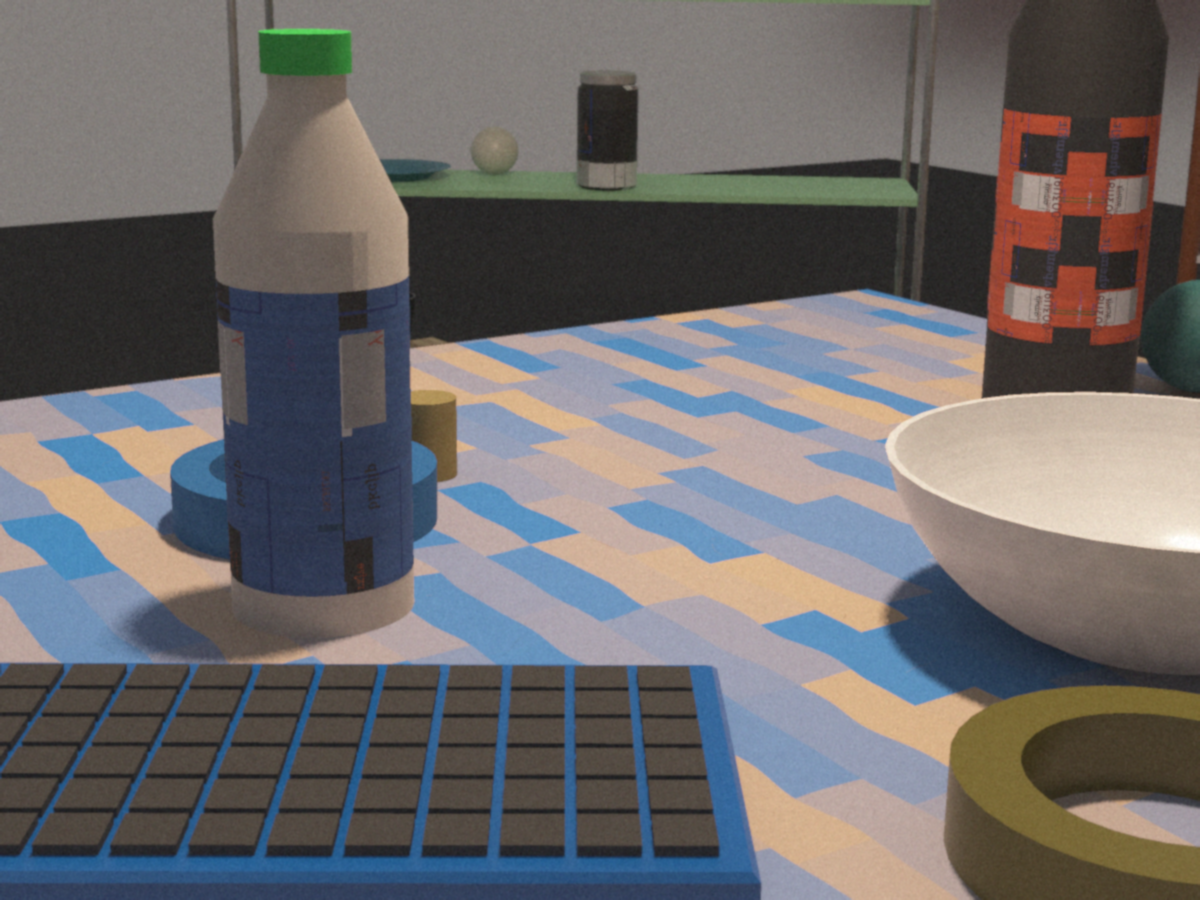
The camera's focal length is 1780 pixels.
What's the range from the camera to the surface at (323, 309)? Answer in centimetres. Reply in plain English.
About 57.4 centimetres.
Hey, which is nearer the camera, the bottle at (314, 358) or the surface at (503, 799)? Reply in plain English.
The closer one is the surface at (503, 799).
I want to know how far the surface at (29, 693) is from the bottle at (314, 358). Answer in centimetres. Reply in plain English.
Straight line: 13.8 centimetres.
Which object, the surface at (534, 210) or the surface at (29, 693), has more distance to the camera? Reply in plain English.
The farther one is the surface at (534, 210).
